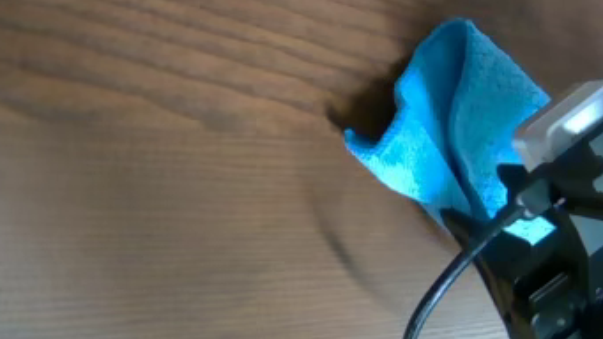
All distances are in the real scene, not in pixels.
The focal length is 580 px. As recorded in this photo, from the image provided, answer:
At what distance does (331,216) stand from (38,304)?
173 millimetres

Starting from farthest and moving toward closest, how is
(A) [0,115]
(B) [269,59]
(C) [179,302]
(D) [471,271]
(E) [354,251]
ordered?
(D) [471,271], (E) [354,251], (B) [269,59], (C) [179,302], (A) [0,115]

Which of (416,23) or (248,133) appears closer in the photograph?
(248,133)

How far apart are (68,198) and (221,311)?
105 millimetres

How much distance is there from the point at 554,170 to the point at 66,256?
8.18 inches

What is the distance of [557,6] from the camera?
1.495 feet

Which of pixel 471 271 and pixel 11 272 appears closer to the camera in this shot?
pixel 11 272

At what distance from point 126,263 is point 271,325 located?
97 millimetres

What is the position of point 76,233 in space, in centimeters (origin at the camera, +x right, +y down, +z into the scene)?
(-10.5, 3.0, 25.4)

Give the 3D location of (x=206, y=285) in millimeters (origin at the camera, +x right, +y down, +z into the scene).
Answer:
(-51, 61, 297)

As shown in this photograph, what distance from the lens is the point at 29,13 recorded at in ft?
0.77

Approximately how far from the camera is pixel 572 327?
11.14 inches

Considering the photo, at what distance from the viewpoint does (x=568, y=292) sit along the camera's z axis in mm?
271

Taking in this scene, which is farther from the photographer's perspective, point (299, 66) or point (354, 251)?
point (354, 251)

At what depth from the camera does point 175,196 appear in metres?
0.28

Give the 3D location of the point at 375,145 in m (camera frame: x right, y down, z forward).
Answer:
(0.041, -0.013, 0.345)

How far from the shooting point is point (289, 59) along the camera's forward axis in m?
0.32

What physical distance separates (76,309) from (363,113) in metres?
0.20

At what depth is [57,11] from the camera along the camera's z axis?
243mm

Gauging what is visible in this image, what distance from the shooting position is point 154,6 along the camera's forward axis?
10.62 inches

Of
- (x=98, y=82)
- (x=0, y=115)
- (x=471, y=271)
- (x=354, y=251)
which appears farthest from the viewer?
(x=471, y=271)

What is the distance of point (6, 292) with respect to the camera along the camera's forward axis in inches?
9.28

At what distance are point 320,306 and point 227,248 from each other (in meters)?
0.08
